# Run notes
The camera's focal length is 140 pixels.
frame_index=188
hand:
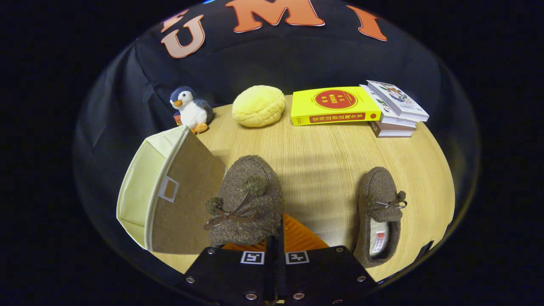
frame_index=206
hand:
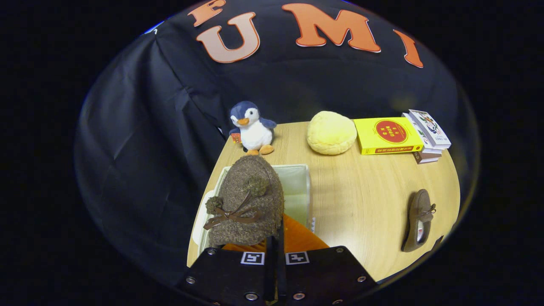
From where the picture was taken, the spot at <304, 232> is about 3.9 in away.
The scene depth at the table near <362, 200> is 12.9 in.
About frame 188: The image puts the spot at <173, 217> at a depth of 6.3 in.
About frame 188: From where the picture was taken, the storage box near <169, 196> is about 6.4 in away.
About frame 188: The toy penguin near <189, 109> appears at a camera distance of 16.7 in.
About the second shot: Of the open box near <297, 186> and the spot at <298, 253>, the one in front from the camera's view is the spot at <298, 253>.
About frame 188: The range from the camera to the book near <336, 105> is 13.9 in.
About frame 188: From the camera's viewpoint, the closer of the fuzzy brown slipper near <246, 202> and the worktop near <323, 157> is the fuzzy brown slipper.
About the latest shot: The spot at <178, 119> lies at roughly 25.5 in from the camera.
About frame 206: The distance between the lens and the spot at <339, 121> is 15.4 in.
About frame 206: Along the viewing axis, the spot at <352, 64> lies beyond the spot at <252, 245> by 11.1 in.
